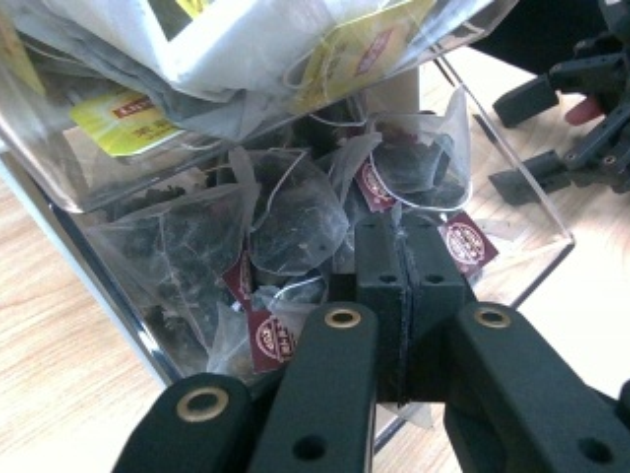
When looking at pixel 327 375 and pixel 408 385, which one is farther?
pixel 408 385

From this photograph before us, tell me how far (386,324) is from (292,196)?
0.066 metres

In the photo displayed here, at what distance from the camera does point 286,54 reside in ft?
0.236

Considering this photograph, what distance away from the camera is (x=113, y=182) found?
0.272 feet

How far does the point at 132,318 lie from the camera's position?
0.428 ft

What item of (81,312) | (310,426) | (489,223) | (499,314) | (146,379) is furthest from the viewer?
(489,223)

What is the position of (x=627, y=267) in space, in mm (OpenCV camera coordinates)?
(174, 17, 222)

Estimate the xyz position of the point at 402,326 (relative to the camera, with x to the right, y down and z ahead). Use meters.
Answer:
(0.017, 0.017, 0.081)

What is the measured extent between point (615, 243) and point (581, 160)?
0.198ft

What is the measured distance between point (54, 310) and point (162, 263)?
0.125 meters

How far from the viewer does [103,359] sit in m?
0.201

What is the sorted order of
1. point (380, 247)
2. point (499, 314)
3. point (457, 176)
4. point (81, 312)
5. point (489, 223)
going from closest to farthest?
point (499, 314)
point (380, 247)
point (457, 176)
point (81, 312)
point (489, 223)

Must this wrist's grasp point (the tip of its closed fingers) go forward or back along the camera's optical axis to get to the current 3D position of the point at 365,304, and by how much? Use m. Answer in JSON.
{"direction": "back", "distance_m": 0.030}

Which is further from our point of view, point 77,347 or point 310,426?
point 77,347

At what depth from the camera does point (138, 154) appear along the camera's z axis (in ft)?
0.275

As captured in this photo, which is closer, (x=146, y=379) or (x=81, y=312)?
(x=146, y=379)

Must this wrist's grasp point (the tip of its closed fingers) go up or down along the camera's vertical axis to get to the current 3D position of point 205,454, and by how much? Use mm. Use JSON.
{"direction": "down", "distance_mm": 18}

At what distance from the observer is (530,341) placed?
65mm

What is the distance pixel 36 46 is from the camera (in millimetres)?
92

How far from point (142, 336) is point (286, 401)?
9.2 centimetres

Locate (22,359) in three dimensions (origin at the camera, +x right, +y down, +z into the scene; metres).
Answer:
(-0.131, 0.056, 0.202)

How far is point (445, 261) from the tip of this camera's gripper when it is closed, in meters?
0.025

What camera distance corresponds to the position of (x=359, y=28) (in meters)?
0.077

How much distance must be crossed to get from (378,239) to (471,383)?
0.040 meters

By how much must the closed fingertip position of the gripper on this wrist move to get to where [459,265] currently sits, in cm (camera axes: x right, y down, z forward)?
(3.0, 0.3, 3.3)

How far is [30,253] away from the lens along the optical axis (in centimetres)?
24.2

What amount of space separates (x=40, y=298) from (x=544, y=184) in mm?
274
